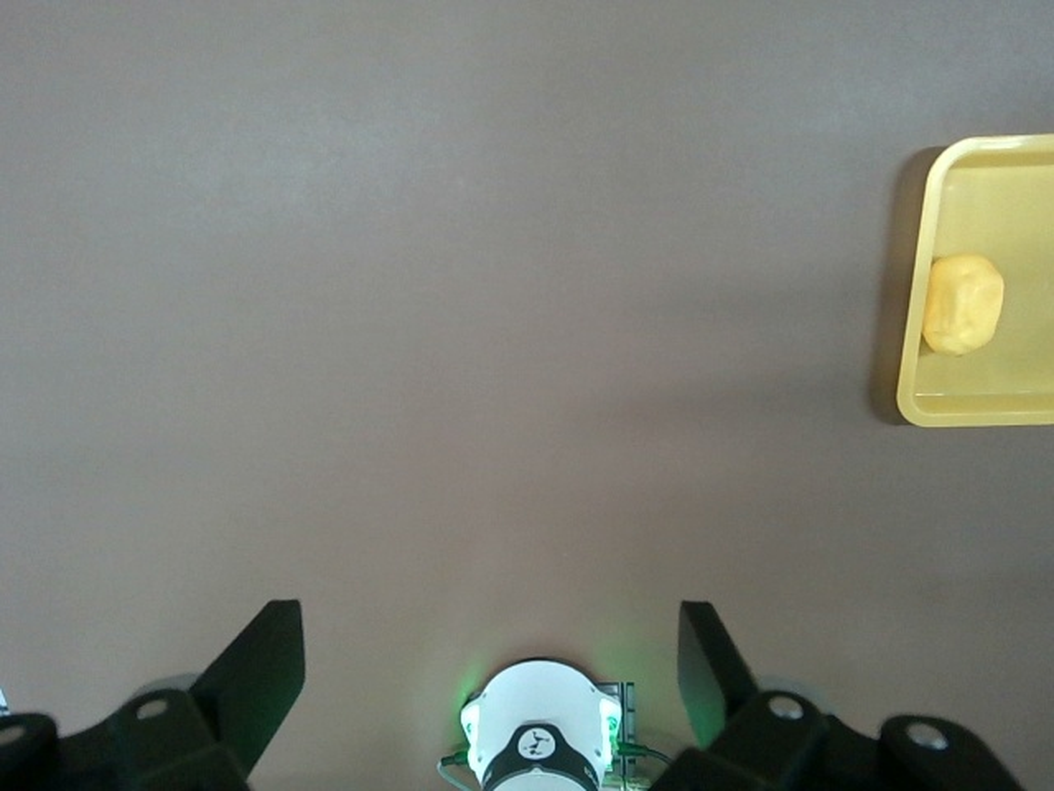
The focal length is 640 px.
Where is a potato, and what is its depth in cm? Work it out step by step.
Pixel: (964, 304)
Edges: (956, 355), (970, 254)
Apparent span = √((970 - 956)² + (355 - 254)²) = 102 px
Physical span ≈ 9.1 cm
Distance from the camera = focal length × physical span / apparent span = 640 × 9.1 / 102 = 57.1 cm
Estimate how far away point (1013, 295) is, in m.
0.60
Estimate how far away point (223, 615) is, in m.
0.72
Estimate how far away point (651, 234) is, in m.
0.59
